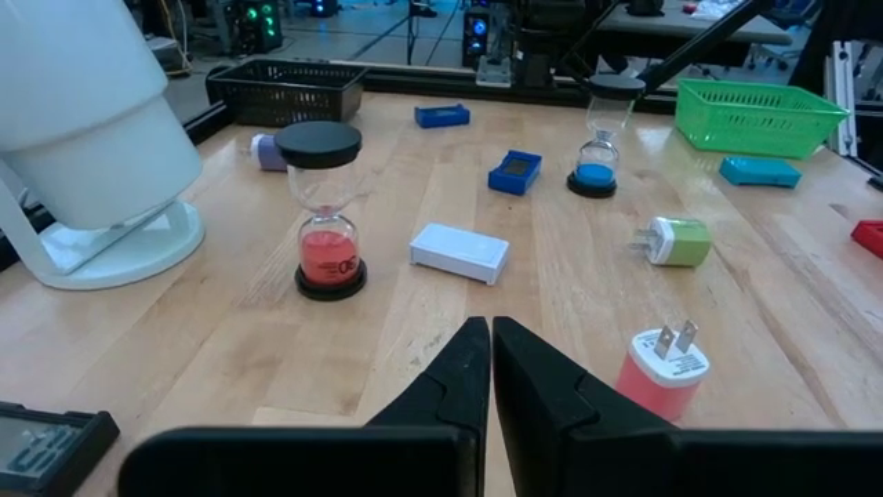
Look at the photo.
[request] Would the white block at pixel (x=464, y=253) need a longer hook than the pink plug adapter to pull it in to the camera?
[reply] Yes
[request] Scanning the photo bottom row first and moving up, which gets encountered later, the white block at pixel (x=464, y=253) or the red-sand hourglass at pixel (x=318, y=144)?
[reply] The red-sand hourglass
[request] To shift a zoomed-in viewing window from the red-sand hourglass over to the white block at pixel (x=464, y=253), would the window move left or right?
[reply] Right
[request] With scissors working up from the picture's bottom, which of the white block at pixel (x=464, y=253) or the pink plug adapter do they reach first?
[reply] The pink plug adapter
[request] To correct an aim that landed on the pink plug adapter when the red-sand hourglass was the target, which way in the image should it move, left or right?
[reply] Left
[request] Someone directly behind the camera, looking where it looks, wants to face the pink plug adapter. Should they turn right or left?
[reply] Right
